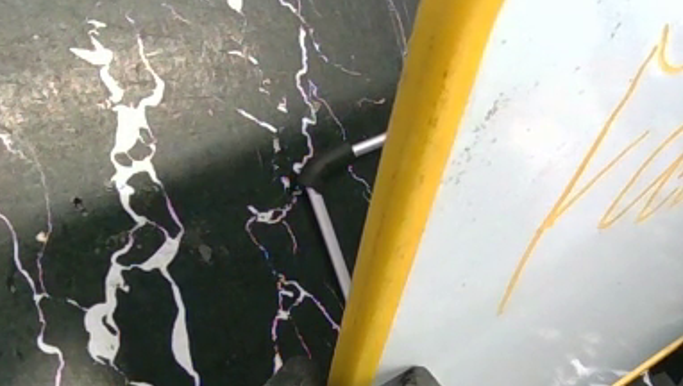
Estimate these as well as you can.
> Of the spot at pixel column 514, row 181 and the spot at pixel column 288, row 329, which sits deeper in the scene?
It's the spot at pixel column 288, row 329.
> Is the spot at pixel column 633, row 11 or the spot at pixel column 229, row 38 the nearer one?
The spot at pixel column 633, row 11 is closer to the camera.
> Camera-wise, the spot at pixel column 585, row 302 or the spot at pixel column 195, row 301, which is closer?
The closer one is the spot at pixel column 585, row 302.
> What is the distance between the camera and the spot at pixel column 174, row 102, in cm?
Estimated at 28.4 cm.
